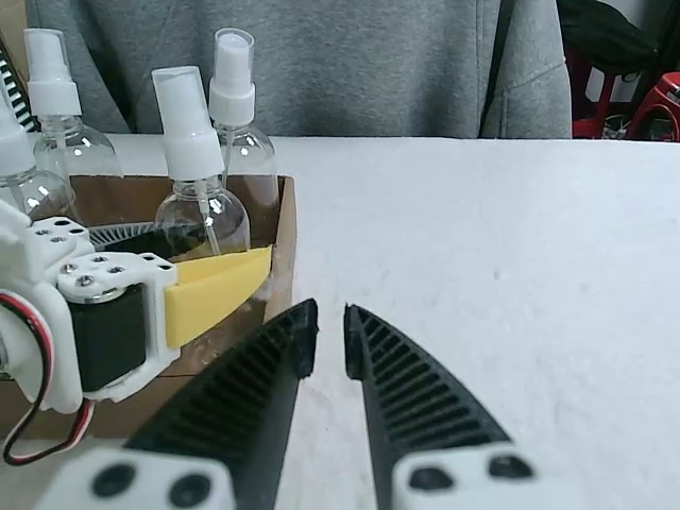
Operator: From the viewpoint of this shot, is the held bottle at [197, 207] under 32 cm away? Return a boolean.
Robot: True
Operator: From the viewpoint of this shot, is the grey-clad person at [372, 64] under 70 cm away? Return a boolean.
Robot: True
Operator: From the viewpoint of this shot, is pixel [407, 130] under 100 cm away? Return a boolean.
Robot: True
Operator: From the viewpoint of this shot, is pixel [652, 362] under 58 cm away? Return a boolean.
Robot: True
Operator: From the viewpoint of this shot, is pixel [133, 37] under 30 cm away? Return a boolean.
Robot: False
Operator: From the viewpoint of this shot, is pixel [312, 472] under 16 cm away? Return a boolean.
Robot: False
